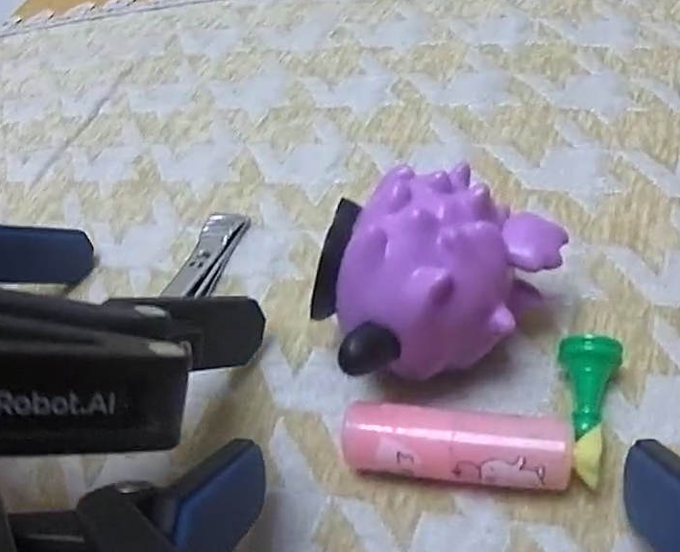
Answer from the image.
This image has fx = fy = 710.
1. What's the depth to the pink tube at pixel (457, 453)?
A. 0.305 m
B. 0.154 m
B
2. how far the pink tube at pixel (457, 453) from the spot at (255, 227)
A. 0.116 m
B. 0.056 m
A
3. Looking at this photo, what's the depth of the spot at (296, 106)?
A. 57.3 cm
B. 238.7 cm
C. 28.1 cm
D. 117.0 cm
C
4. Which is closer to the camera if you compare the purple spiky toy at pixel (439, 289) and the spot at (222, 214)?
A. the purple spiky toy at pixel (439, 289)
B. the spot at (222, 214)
A
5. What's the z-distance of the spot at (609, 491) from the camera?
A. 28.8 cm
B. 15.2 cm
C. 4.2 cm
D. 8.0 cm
B
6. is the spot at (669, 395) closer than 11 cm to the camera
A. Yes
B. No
B
